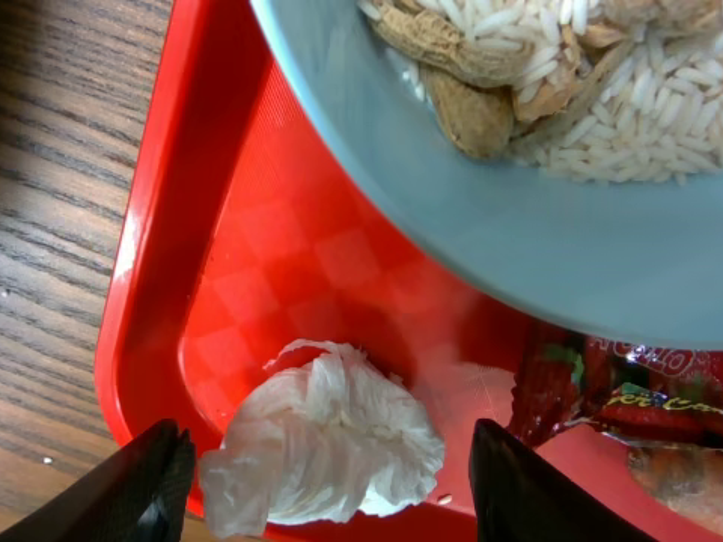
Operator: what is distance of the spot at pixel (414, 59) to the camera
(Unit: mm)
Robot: 78
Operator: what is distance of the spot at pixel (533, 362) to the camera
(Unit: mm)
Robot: 109
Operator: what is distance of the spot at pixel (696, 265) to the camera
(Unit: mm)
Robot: 75
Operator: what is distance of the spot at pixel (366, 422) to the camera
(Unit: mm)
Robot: 105
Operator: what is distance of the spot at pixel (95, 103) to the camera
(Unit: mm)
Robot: 95
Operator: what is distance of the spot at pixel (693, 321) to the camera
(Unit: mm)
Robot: 66
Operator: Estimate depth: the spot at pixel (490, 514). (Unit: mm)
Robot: 85
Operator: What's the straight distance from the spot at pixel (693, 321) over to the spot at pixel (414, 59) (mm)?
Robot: 54
